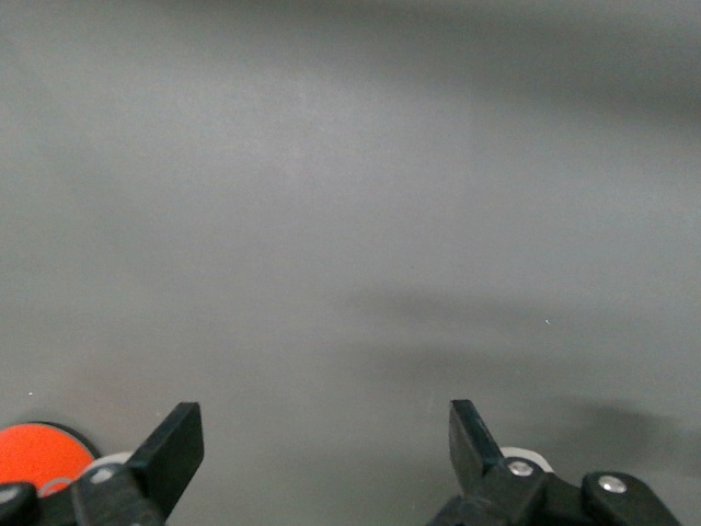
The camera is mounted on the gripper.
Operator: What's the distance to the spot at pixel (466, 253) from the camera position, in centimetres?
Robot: 53.9cm
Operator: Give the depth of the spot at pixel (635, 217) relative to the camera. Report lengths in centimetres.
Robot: 52.5cm
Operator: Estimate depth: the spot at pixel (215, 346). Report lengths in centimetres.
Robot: 57.3cm
